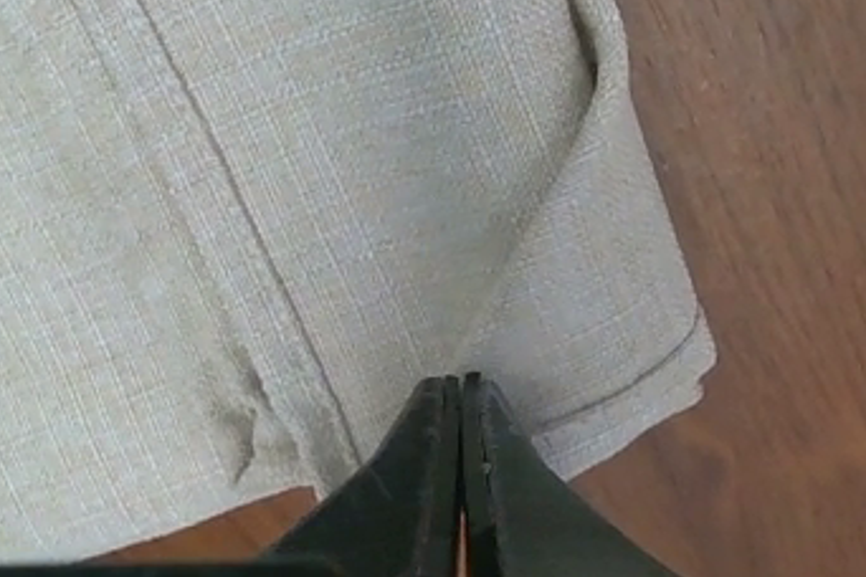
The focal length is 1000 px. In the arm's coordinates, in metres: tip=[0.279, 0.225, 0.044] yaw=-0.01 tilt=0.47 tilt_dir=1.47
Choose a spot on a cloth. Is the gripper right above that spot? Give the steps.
Cloth: at (138, 97)
Spot straight below the gripper: (458, 353)
Error right in the image ≈ -0.049 m
Error up in the image ≈ 0.041 m
Image right, in the arm's axes = (cos(yaw), sin(yaw)) = (cos(-0.01), sin(-0.01)) = (1.000, -0.010)
Image up, in the arm's axes = (-sin(yaw), cos(yaw)) = (0.010, 1.000)
Move = error right * image right + error up * image up = -0.049 * (1.000, -0.010) + 0.041 * (0.010, 1.000) = (-0.049, 0.041) m
New position = tip + move = (0.279, 0.225) + (-0.049, 0.041) = (0.230, 0.266) m
Distance to move = sqrt((-0.049)^2 + 0.041^2) = 0.064 m
Lined up (within 0.02 m)? 0.064 >= 0.02, so no
